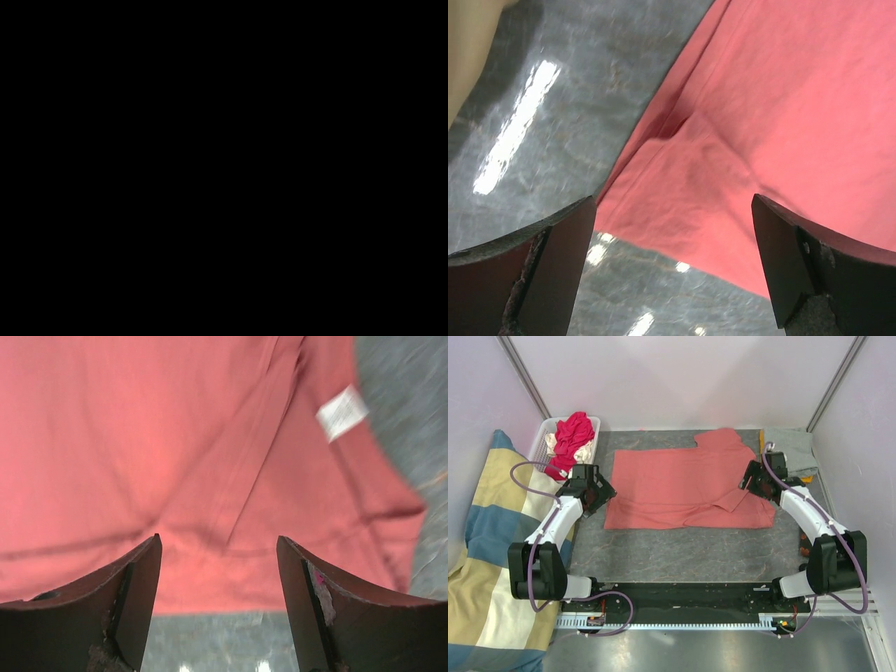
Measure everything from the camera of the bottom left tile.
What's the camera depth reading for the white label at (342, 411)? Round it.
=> About 21 cm.
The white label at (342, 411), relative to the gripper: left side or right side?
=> Right.
